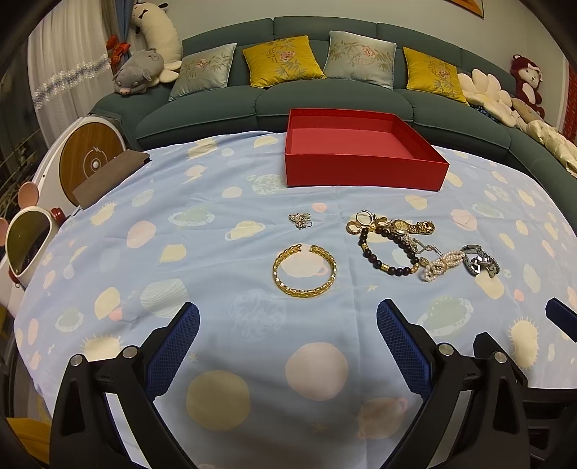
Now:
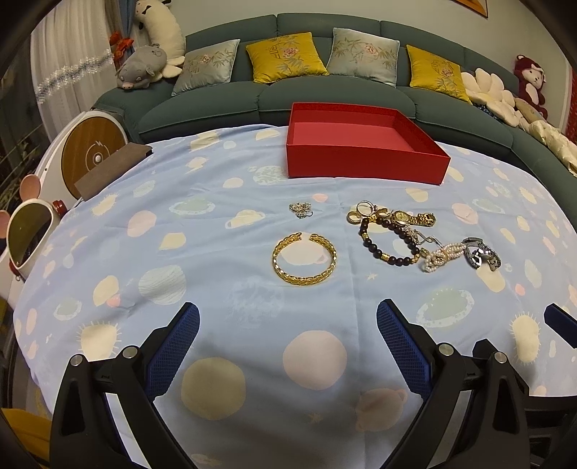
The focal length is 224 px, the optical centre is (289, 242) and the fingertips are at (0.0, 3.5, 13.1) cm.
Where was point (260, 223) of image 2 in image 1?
[260, 234]
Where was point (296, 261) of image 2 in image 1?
[296, 273]
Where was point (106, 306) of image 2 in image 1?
[109, 319]
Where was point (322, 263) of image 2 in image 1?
[323, 275]
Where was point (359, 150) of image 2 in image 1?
[358, 158]
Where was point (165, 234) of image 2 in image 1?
[165, 245]
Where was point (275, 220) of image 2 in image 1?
[275, 232]
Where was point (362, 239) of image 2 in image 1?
[362, 249]
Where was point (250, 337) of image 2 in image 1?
[253, 350]
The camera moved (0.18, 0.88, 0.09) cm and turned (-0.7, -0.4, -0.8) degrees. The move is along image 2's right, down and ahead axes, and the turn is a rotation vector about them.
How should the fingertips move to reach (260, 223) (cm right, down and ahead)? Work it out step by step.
Match in image 1: (260, 234)
Lens distortion: small
With the camera's turn undone = (260, 234) rotated by (0.7, 0.4, 0.8) degrees = (262, 231)
Shift in y = 231 - 223 = 8 px, too small to triangulate
Depth ≈ 24.0 cm
Right of the camera = (x - centre x) × depth / focal length = (260 - 289) × 24.0 / 224 = -3.1 cm
Down from the camera = (y - centre y) × depth / focal length = (223 - 242) × 24.0 / 224 = -2.0 cm
From the fingertips = (right, down, depth) - fingertips = (-3.1, -2.0, 24.0) - (0.0, 3.5, 13.1) = (-3.1, -5.5, 10.9) cm
If I closed now, would that point be between the fingertips? no
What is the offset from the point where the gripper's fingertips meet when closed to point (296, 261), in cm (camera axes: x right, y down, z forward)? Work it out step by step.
Match in image 1: (296, 273)
Lens distortion: small
With the camera's turn undone = (296, 273) rotated by (0.7, 0.4, 0.8) degrees = (297, 270)
Shift in y = 270 - 261 = 9 px, too small to triangulate
Depth ≈ 20.5 cm
Right of the camera = (x - centre x) × depth / focal length = (296 - 289) × 20.5 / 224 = 0.6 cm
Down from the camera = (y - centre y) × depth / focal length = (261 - 242) × 20.5 / 224 = 1.7 cm
From the fingertips = (right, down, depth) - fingertips = (0.6, 1.7, 20.5) - (0.0, 3.5, 13.1) = (0.6, -1.8, 7.4) cm
If I closed now, would that point be between the fingertips? no
